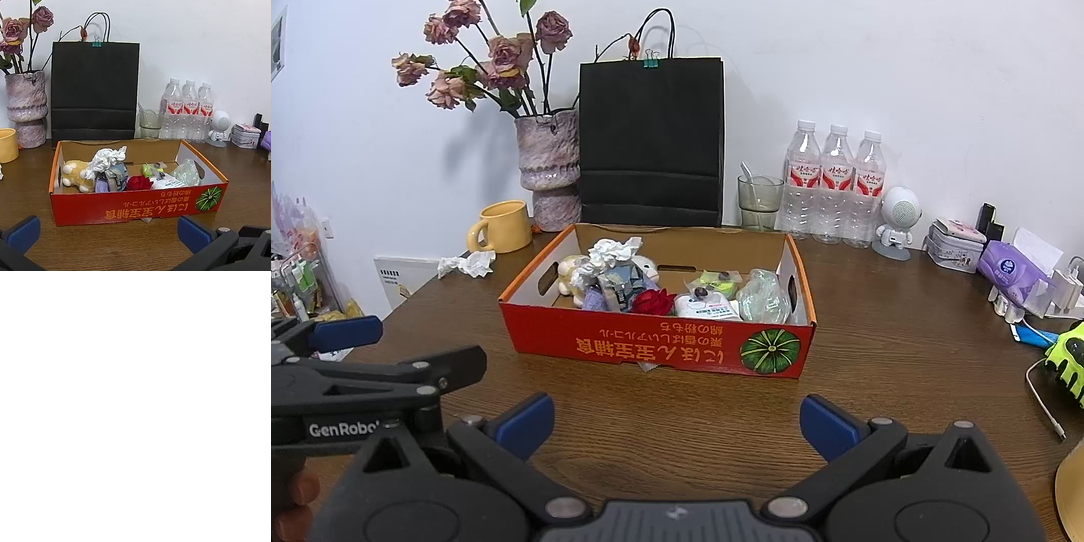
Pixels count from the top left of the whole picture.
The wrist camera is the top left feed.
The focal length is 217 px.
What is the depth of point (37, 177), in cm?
50.8
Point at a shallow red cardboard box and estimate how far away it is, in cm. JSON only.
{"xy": [139, 206], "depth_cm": 36.0}
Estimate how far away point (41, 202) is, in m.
0.42
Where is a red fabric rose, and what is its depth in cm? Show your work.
Location: (138, 183)
Edges: (126, 183), (151, 182)
Apparent size = sqrt((151 - 126)^2 + (183 - 182)^2) = 25 px
Real size: about 4.7 cm
Depth = focal length * real size / apparent size = 217 * 4.7 / 25 = 40.8 cm
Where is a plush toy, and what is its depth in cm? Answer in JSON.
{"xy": [77, 175], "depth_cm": 43.9}
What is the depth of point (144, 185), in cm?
39.8
